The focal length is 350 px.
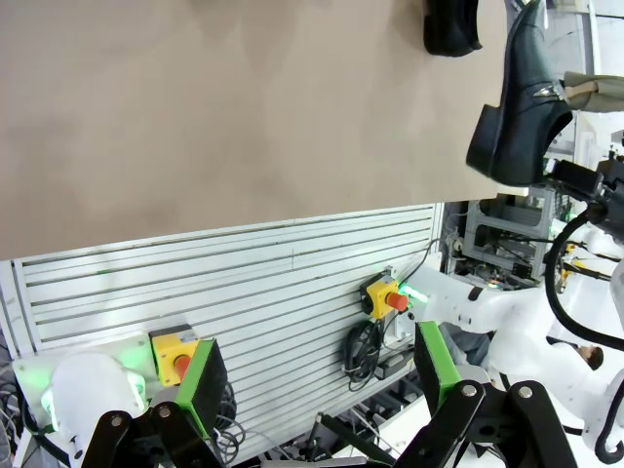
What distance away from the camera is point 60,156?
27.5 centimetres

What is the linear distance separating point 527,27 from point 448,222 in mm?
2387

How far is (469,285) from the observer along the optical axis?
822 mm

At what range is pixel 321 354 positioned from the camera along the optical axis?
2.634 ft

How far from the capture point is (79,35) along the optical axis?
24.8 centimetres

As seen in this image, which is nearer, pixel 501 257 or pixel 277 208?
pixel 277 208

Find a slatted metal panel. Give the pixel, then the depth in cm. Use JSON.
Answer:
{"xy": [254, 303], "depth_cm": 64.8}

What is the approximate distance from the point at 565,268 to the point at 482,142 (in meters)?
2.715

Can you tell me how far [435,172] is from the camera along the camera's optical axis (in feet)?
2.209

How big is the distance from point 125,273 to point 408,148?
51.2 cm

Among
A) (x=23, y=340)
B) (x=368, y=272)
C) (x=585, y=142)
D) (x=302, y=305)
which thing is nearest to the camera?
(x=23, y=340)

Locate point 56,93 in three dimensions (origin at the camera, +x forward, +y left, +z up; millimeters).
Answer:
(253, 248, 141)

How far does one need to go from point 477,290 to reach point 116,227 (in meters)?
0.769

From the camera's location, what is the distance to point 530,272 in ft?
7.396

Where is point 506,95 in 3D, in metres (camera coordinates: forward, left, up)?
(0.330, -0.213, 0.161)

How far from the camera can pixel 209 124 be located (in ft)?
1.211

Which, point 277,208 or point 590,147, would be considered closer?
point 277,208

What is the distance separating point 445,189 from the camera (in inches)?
28.08
